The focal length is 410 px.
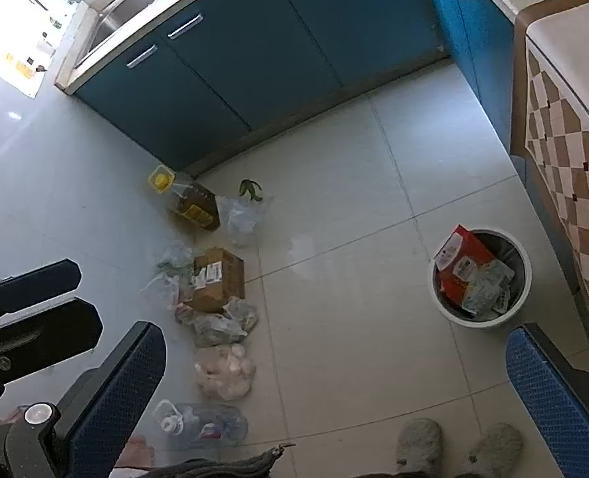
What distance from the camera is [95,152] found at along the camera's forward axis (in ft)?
4.34

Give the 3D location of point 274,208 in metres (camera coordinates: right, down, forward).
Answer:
(-0.078, -0.118, 1.582)

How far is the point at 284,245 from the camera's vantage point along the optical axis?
149.2 cm

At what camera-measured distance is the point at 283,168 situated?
1.63 meters

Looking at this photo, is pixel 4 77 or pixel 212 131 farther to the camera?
pixel 212 131

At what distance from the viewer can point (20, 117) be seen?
3.444ft

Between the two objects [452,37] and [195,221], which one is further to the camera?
[195,221]

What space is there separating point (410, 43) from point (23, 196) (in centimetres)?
138.2

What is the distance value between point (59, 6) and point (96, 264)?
41.42 inches

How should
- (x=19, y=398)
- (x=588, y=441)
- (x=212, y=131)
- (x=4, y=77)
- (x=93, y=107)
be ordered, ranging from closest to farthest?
(x=588, y=441) → (x=19, y=398) → (x=4, y=77) → (x=93, y=107) → (x=212, y=131)

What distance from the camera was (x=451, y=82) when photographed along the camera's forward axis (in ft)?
4.54

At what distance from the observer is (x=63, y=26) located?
1.28m

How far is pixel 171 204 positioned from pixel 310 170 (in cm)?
56.2

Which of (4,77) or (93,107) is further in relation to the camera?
(93,107)

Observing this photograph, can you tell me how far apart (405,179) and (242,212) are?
571 mm

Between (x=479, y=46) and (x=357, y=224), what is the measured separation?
718mm

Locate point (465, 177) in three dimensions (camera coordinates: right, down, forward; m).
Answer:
(0.547, -0.194, 1.238)

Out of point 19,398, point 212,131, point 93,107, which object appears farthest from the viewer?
point 212,131

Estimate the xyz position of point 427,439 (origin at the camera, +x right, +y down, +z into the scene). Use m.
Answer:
(0.341, 0.546, 0.971)

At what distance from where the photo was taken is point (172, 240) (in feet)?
5.15

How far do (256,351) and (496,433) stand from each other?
0.83 m

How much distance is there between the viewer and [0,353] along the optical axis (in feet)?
0.36

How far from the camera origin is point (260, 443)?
1261mm
